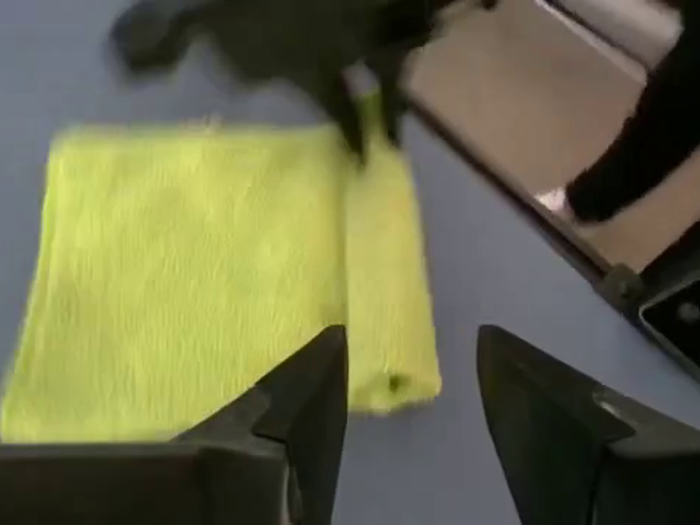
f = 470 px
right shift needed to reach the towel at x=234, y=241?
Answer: No
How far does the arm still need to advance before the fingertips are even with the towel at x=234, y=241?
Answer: Looking down the gripper's axis, the fingertips are behind the towel at x=234, y=241 by 11.8 cm.
